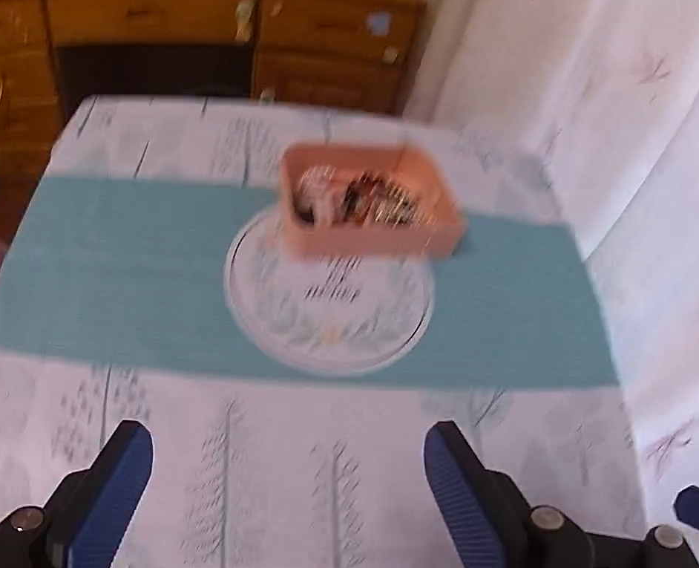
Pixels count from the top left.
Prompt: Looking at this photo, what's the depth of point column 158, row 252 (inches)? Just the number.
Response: 15.8

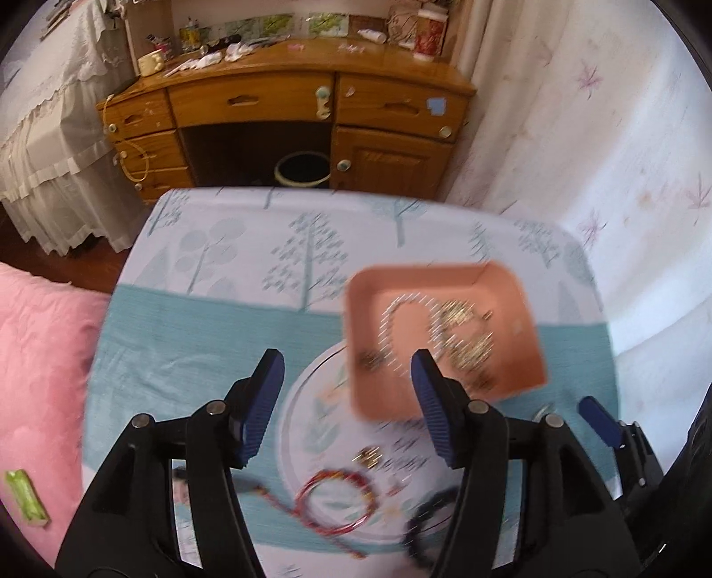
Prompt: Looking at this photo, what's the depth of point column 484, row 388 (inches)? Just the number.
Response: 8.5

